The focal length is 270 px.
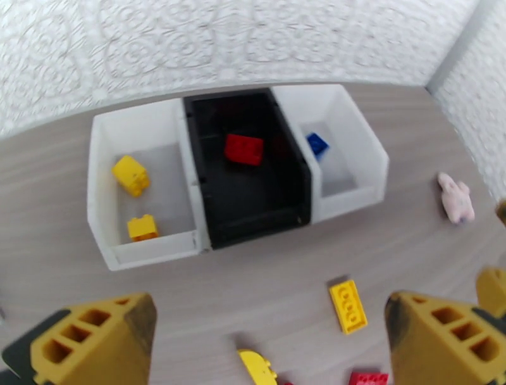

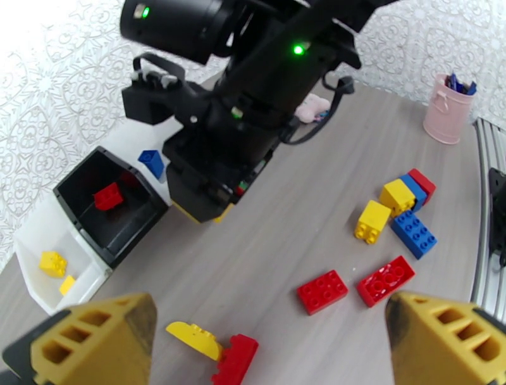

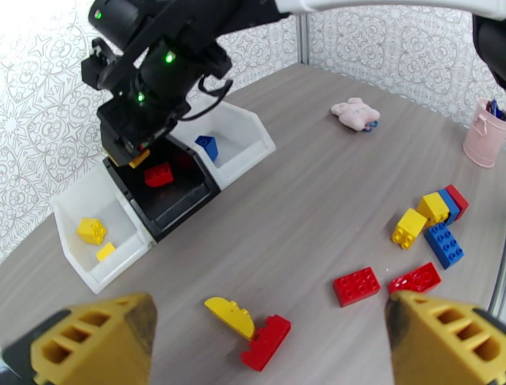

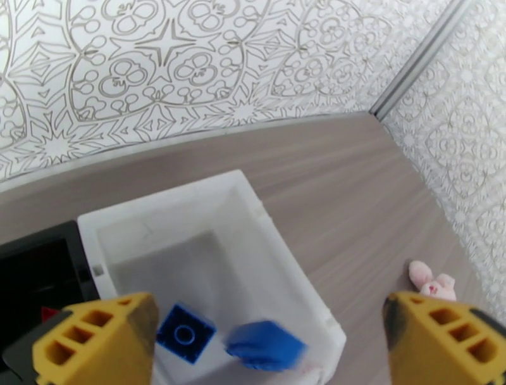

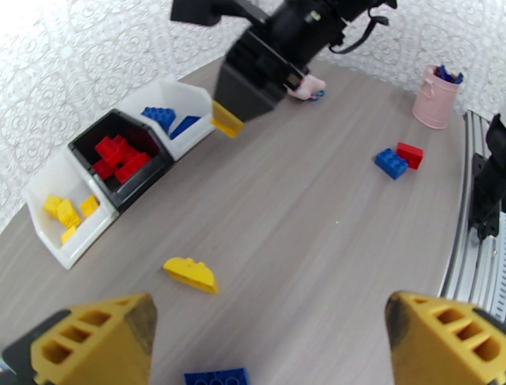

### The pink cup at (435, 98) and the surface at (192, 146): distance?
479 mm.

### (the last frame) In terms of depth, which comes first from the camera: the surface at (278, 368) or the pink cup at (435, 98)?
The surface at (278, 368).

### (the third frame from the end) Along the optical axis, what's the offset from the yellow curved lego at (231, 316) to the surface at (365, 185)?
146 mm.

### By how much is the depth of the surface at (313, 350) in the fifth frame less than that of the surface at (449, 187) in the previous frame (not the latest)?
225 mm.

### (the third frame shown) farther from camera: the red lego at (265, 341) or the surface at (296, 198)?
The surface at (296, 198).

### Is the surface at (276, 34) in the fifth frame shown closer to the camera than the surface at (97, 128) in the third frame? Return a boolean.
True

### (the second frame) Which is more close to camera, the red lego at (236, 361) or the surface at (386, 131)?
The red lego at (236, 361).

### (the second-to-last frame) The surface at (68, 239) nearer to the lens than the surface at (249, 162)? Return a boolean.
True

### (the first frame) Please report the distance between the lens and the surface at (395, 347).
77 mm.

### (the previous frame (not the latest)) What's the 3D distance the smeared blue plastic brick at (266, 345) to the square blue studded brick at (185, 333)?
56 mm.

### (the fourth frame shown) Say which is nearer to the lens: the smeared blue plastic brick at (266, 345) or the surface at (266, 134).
The smeared blue plastic brick at (266, 345).

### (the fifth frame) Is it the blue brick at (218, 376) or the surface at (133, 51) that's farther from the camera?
The surface at (133, 51).

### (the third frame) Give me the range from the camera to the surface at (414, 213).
312 mm.

